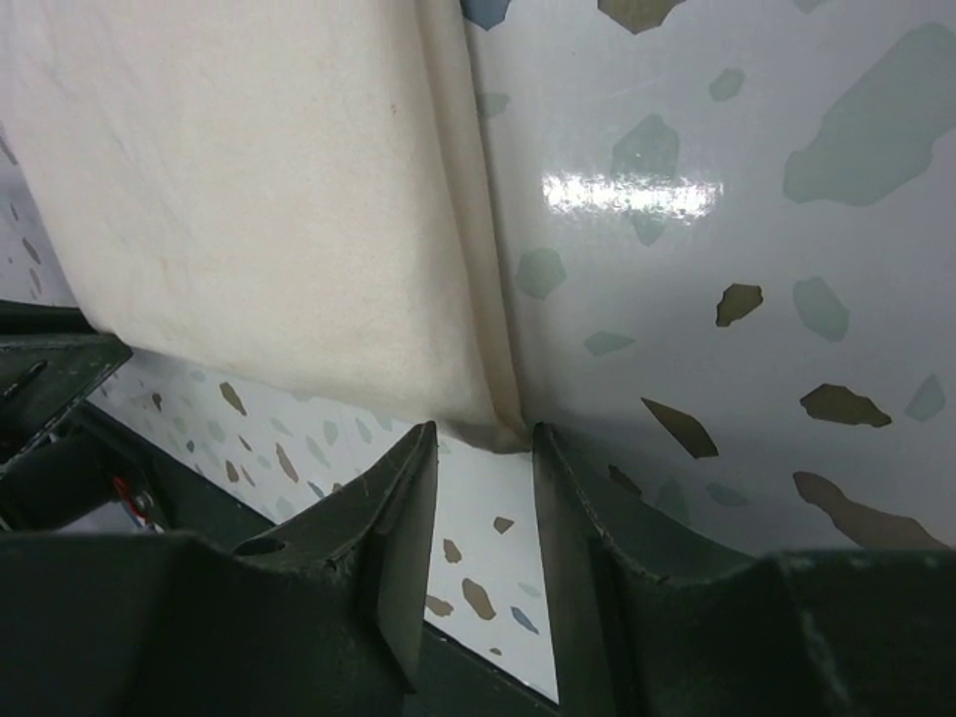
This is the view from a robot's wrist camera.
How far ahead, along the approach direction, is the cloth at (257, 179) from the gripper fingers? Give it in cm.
4.8
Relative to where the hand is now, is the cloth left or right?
left
